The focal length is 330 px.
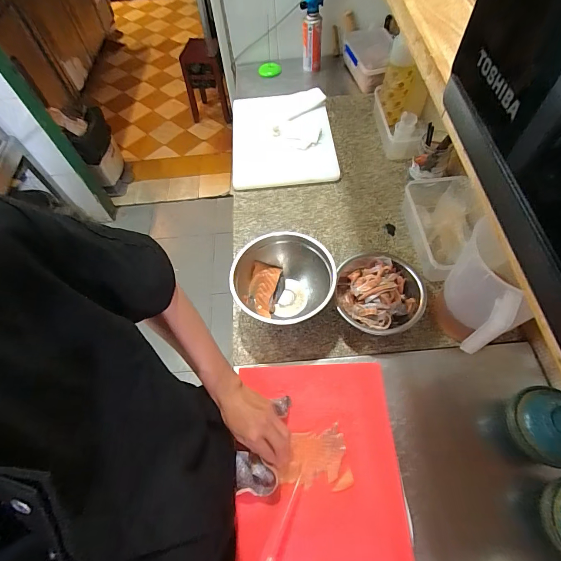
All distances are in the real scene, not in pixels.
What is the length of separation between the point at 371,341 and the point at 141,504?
510mm

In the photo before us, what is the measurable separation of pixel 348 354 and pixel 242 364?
8.74 inches

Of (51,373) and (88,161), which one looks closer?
(51,373)

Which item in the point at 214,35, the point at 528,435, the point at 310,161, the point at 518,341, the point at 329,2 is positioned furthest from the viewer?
the point at 214,35

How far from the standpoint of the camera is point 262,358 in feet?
2.299

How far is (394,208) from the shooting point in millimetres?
883

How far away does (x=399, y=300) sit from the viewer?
69.5 centimetres

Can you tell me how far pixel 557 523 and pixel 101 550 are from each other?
624 mm

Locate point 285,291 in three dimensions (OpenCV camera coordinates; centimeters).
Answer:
(1.2, 2.5, 76.3)

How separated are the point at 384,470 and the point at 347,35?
146.8 cm

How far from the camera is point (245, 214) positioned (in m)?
0.918

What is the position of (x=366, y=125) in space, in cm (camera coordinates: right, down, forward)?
(28.3, -50.9, 108.7)

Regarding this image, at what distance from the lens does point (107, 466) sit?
0.293 meters

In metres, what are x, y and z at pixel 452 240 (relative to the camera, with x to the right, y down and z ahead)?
(0.421, -0.099, 0.808)

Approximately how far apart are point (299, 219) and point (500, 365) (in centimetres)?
55.8

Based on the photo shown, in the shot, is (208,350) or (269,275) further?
(269,275)

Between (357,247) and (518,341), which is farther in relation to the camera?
(357,247)

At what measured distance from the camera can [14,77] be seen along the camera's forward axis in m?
1.540

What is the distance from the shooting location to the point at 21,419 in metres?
0.228

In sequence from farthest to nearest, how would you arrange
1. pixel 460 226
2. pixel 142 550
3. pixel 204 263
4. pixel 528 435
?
1. pixel 204 263
2. pixel 460 226
3. pixel 528 435
4. pixel 142 550

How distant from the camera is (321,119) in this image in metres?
1.077

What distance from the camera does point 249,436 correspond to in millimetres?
526

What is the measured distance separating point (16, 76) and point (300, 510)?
2063mm
